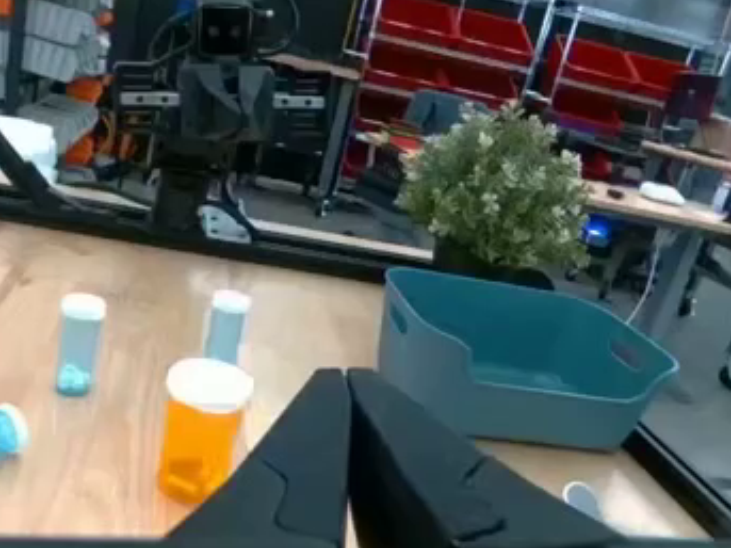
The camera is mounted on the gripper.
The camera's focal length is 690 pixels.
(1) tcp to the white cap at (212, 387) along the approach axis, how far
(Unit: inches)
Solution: About 8.5 in along the axis.
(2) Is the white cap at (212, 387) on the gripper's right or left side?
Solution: Left, judging by the image.
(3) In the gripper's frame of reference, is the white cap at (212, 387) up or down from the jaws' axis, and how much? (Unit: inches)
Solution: Move the gripper 4.8 in down.
